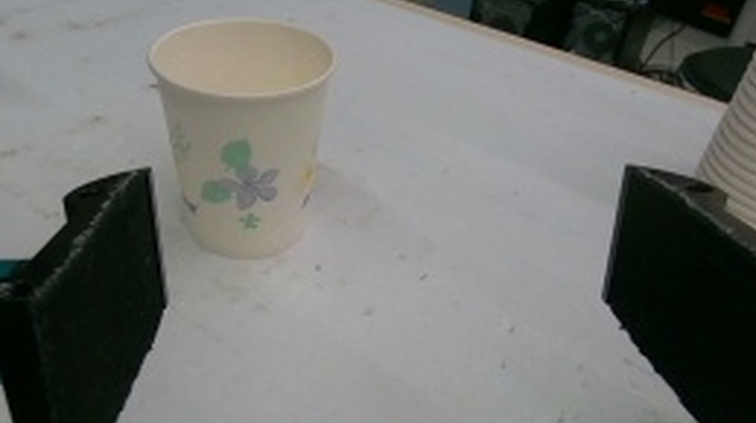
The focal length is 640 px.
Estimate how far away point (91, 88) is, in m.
0.383
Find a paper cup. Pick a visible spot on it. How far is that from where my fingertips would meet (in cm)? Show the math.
Where the fingertips would meet: at (386, 278), depth ≈ 11.2 cm
Paper cup: at (243, 68), depth ≈ 27.3 cm
Forward = object depth - fingertip depth = 27.3 - 11.2 = 16.1 cm
Right of the fingertips ≈ -4.9 cm
Down from the fingertips ≈ -8.1 cm
Total distance = sqrt(forward^2 + right^2 + down^2) = sqrt(16.1^2 + (-4.9)^2 + (-8.1)^2) = 18.7 cm
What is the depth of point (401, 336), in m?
0.241
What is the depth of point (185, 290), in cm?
25.3
